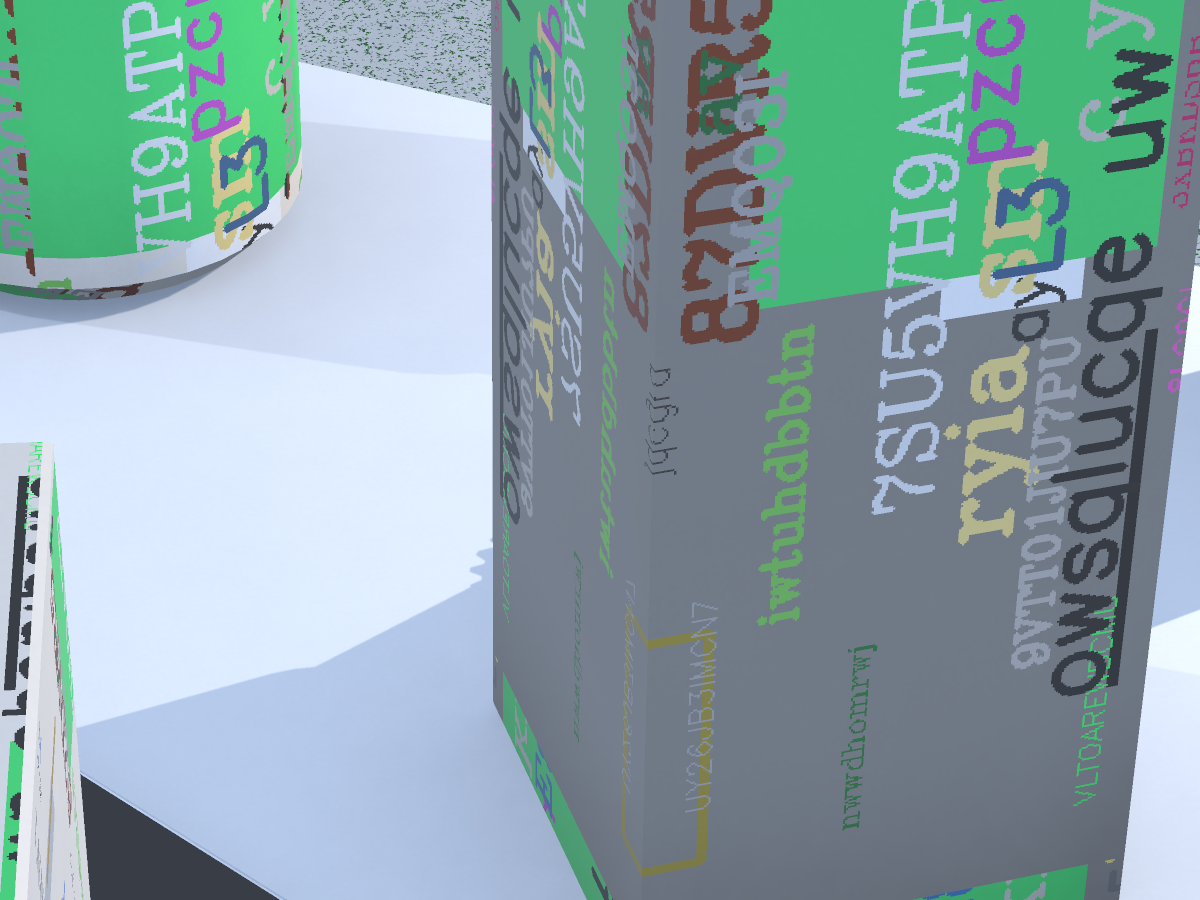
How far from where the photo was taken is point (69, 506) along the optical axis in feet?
2.016

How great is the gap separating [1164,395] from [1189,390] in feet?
0.541

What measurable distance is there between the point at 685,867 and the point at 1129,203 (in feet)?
0.356

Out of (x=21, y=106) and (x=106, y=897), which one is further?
(x=21, y=106)

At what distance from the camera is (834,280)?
459 mm

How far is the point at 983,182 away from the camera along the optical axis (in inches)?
18.02

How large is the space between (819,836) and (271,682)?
106mm

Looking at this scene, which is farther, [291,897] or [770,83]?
[291,897]

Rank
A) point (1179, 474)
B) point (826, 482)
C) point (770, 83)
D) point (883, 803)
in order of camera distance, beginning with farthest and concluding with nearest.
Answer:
point (1179, 474) → point (883, 803) → point (826, 482) → point (770, 83)

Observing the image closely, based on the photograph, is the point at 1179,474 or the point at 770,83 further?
the point at 1179,474

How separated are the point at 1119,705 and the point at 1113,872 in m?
0.030

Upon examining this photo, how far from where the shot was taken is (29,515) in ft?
1.011

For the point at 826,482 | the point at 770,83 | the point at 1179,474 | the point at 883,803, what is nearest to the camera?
the point at 770,83

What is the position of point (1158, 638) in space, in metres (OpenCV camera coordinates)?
(0.087, 0.029, 0.589)

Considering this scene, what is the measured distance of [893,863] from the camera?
1.693 ft

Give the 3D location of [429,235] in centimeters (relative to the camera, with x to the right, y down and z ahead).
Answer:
(-3.1, -3.9, 68.7)

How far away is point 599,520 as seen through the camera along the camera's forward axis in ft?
1.623

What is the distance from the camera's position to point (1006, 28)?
1.465 ft

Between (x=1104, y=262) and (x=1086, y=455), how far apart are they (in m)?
0.029

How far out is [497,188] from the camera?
51.9 cm

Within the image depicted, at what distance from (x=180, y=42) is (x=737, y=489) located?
0.202 meters

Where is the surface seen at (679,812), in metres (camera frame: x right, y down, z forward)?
(0.010, 0.048, 0.499)

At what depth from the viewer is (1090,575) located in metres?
0.498
